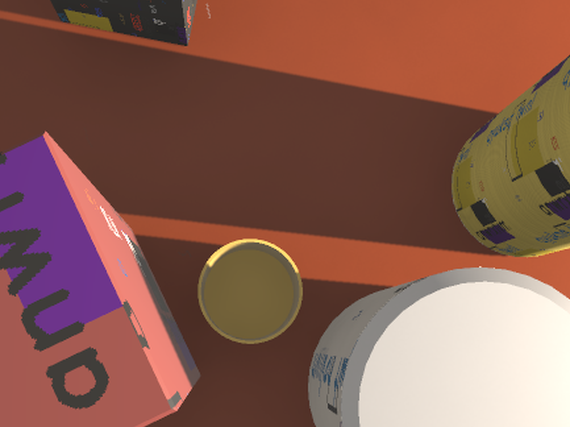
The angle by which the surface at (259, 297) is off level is 0 deg.
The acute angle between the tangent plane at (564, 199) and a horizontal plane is 90 deg.
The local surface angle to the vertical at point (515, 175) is 0 deg.
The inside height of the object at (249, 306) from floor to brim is 2.2 cm.
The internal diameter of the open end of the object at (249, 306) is 3.4 cm.
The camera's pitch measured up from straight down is 8 deg.
